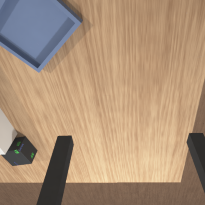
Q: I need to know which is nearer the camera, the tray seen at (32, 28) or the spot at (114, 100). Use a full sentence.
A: Depth-wise, of the tray seen at (32, 28) and the spot at (114, 100), the nearer is the tray seen at (32, 28).
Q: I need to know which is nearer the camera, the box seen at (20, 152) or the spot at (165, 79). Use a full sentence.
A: Depth-wise, of the box seen at (20, 152) and the spot at (165, 79), the nearer is the spot at (165, 79).
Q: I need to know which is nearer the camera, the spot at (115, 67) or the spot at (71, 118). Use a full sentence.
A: Depth-wise, of the spot at (115, 67) and the spot at (71, 118), the nearer is the spot at (115, 67).
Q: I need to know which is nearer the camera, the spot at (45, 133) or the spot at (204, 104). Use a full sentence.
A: Depth-wise, of the spot at (45, 133) and the spot at (204, 104), the nearer is the spot at (45, 133).
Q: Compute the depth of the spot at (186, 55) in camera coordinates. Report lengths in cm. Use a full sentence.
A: From where the picture was taken, the spot at (186, 55) is about 34.6 cm away.
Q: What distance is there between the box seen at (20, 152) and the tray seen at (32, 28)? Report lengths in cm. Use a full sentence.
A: The distance separating the box seen at (20, 152) and the tray seen at (32, 28) is roughly 31.3 cm.
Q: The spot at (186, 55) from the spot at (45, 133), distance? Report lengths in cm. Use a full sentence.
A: The distance of the spot at (186, 55) from the spot at (45, 133) is about 39.1 cm.
